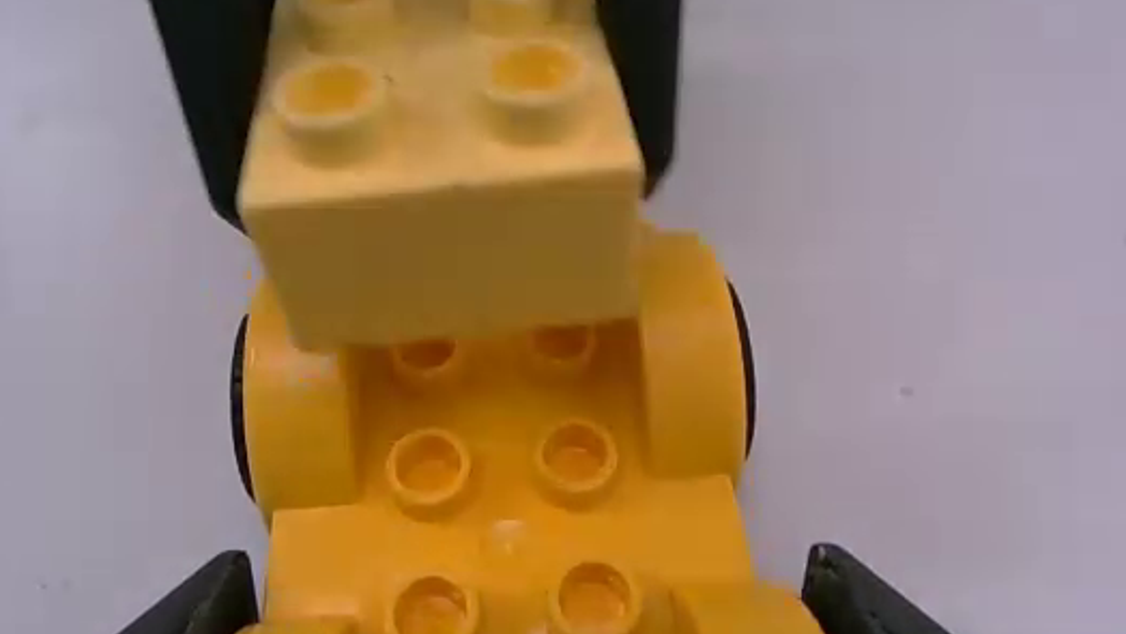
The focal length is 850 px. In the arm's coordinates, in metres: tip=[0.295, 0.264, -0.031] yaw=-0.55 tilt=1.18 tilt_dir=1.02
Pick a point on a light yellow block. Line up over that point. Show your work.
Light yellow block: pixel (443, 173)
Going straight down, the gripper lands at: (535, 598)
Offset right in the picture ≈ -0.008 m
Offset up in the picture ≈ 0.016 m
Picture right, in the arm's axes = (cos(yaw), sin(yaw)) = (cos(-0.55), sin(-0.55)) = (0.853, -0.523)
Picture up, in the arm's axes = (-sin(yaw), cos(yaw)) = (0.523, 0.853)
Move = offset right × picture right + offset up × picture up = -0.008 × (0.853, -0.523) + 0.016 × (0.523, 0.853) = (0.002, 0.018) m
Goal = tip + move = (0.295, 0.264) + (0.002, 0.018) = (0.297, 0.282) m
Length of the move = √(0.002² + 0.018²) = 0.018 m
Already lined up (within 0.02 m)? 0.018 < 0.02, so yes
